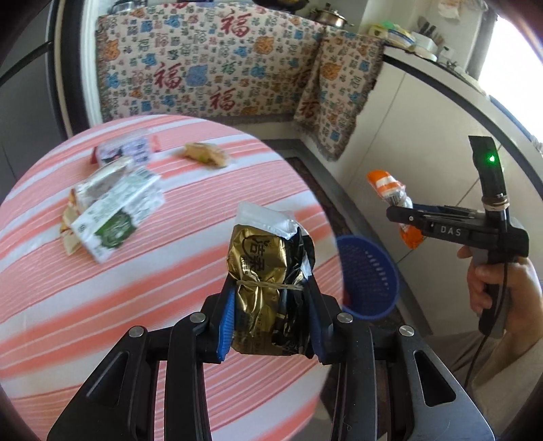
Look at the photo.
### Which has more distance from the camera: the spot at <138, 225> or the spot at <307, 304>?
The spot at <138, 225> sits farther back.

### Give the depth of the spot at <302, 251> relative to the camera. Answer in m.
Somewhere near 0.108m.

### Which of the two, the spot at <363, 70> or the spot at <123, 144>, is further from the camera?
It would be the spot at <363, 70>.

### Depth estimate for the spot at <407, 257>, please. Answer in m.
The depth is 0.681m.

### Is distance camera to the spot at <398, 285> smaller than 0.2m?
No

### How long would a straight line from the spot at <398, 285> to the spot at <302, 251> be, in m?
0.533m or so.

